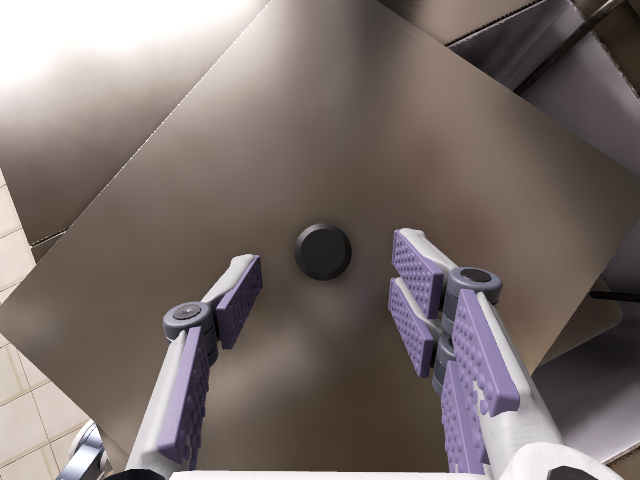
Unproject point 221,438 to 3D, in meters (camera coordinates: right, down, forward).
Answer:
(-0.063, 0.128, 0.180)

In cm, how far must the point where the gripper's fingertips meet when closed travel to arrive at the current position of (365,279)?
6.8

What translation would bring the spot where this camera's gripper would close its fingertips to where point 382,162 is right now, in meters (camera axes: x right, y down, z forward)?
(0.042, -0.076, 0.071)

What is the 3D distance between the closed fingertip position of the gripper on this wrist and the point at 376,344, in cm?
8.2

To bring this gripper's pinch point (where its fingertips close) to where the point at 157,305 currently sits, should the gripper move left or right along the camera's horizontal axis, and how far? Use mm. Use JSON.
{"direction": "left", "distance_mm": 114}

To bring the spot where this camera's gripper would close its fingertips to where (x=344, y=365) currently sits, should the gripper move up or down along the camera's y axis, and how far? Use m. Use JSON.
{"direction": "down", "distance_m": 0.061}

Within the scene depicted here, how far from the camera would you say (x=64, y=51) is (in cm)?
22.2

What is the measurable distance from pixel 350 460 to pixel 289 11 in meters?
0.320

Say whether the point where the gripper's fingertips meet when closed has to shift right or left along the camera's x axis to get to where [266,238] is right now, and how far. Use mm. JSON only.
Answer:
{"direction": "left", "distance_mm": 40}

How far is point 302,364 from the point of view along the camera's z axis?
0.606 ft

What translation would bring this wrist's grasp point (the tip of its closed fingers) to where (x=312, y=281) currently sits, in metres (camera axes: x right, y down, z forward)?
(-0.008, 0.007, 0.062)

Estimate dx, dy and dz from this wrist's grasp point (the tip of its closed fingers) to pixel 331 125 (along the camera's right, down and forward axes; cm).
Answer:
(0.6, -10.4, 7.5)

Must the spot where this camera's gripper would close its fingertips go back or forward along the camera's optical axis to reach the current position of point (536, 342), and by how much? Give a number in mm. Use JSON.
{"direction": "forward", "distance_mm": 55}

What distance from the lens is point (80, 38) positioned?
0.732 feet

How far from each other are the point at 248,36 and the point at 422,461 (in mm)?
319

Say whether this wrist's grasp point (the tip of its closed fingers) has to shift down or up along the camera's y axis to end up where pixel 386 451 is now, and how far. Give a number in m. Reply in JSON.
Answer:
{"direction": "down", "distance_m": 0.113}

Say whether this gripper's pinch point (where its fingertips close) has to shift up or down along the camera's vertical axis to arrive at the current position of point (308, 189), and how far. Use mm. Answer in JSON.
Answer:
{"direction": "up", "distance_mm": 57}

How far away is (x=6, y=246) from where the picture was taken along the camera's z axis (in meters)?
1.109

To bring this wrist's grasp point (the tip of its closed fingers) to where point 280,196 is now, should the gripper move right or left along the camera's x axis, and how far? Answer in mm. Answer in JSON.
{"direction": "left", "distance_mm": 31}

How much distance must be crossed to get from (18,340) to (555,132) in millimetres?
399
